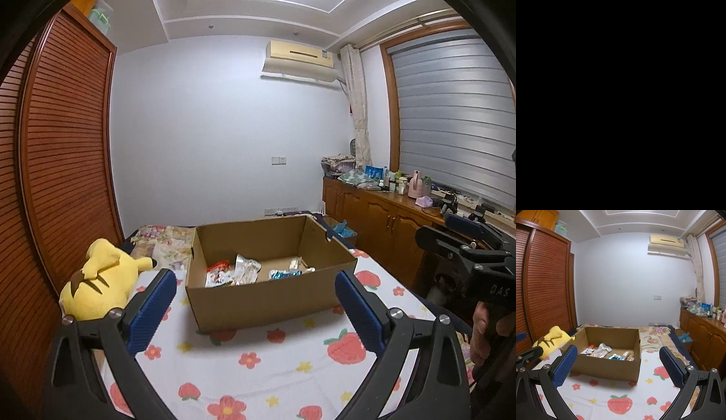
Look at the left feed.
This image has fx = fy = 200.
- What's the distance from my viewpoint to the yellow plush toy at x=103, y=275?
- 0.518 metres
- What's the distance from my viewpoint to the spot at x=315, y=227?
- 0.488 metres
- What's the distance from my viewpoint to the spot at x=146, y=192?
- 1.975 metres
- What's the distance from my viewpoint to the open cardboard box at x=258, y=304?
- 0.307 metres
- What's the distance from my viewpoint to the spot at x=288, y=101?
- 1.969 metres
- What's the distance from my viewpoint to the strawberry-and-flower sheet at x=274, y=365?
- 0.252 metres
